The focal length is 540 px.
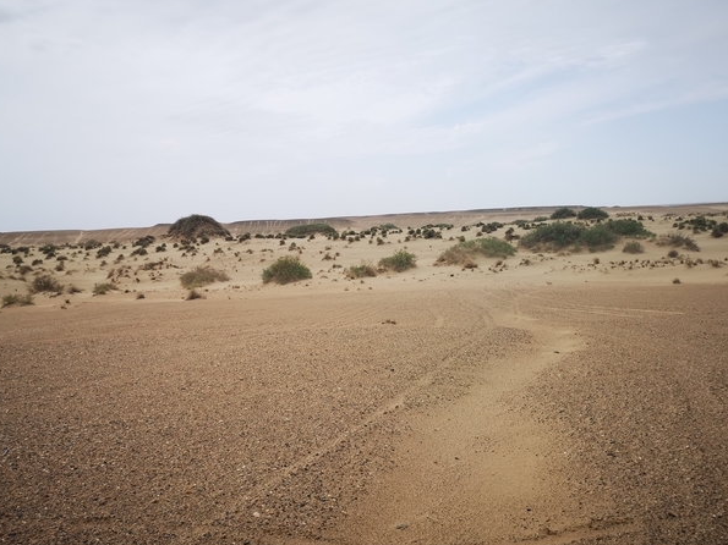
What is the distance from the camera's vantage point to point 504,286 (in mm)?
20473

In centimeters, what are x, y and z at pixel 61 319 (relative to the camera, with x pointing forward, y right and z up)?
(1549, -846, -133)

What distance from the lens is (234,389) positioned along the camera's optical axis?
7.99 meters

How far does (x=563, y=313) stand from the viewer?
1372 cm

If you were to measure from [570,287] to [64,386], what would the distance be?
16233 millimetres

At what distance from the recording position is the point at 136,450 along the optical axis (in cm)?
587

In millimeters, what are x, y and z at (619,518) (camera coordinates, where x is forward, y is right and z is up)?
(4120, 2011, -1938)

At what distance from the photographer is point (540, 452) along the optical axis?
216 inches

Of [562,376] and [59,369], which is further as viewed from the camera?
[59,369]

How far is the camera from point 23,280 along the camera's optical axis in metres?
28.6

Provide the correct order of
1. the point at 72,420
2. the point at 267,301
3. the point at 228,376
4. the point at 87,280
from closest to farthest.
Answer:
the point at 72,420 < the point at 228,376 < the point at 267,301 < the point at 87,280

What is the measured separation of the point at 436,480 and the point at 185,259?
114 feet

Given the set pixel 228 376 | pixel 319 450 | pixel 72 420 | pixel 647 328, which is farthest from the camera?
pixel 647 328

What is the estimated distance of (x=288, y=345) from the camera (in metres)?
10.9

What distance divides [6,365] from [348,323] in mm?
6926

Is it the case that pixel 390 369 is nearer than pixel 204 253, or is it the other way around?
pixel 390 369

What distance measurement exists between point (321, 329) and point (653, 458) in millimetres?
8450

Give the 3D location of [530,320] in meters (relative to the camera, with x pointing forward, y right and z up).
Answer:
(13.08, 4.13, -1.20)

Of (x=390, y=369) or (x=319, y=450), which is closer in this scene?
(x=319, y=450)

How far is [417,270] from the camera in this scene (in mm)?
28251

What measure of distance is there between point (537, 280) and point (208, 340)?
15.1 meters

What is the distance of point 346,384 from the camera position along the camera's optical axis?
807 cm

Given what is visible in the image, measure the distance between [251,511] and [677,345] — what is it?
8.22 meters
